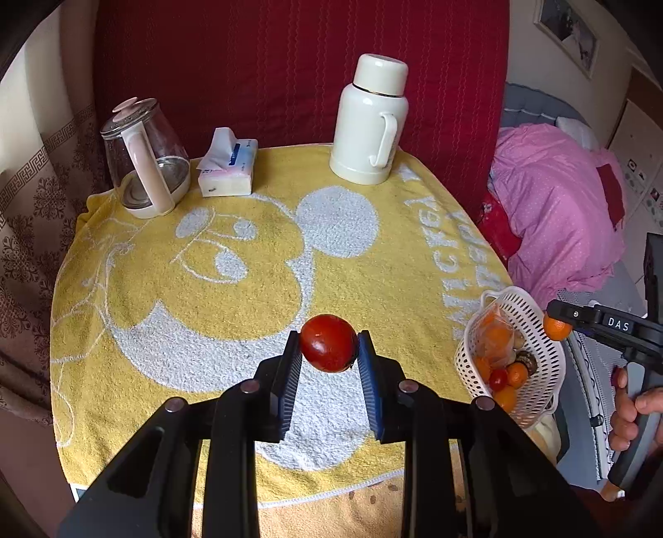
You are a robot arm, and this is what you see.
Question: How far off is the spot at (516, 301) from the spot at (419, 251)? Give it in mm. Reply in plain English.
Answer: About 174 mm, straight-line.

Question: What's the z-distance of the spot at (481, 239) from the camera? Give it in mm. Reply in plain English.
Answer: It's about 438 mm away.

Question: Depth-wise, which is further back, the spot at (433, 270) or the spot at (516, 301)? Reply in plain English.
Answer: The spot at (433, 270) is further.

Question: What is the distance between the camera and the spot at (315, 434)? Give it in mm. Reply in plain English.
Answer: That's 232 mm.

